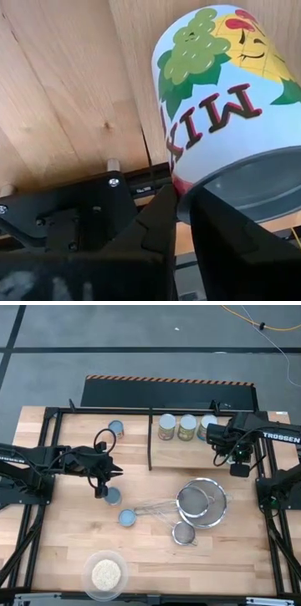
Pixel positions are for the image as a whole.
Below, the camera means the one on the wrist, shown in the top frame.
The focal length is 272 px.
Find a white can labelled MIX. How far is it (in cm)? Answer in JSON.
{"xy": [222, 99], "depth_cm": 9.9}
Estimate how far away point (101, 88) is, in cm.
20.7
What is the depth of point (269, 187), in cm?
12.8
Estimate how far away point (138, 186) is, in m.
0.261
